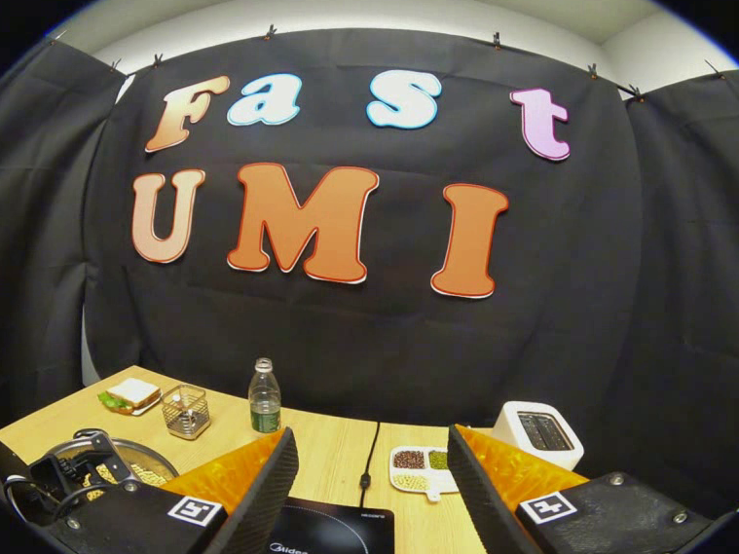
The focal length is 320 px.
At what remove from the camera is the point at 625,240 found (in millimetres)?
575

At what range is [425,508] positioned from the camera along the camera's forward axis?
0.37m

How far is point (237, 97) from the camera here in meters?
0.59

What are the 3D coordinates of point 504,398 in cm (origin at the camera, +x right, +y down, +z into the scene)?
(32.6, 32.6, 63.9)

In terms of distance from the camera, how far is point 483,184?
58.6 cm

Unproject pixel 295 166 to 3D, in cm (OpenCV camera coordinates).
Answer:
(-15.0, -25.8, 58.5)

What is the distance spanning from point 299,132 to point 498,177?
43.4 centimetres

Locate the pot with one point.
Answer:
(133, 470)

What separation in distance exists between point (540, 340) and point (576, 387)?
0.21 meters

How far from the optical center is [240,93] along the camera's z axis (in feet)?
1.95

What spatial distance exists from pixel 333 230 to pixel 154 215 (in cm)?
45.1

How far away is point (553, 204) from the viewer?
0.58 metres

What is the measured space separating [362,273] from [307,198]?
0.20m

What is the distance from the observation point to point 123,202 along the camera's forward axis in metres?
0.60

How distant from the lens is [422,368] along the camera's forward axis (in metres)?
0.63
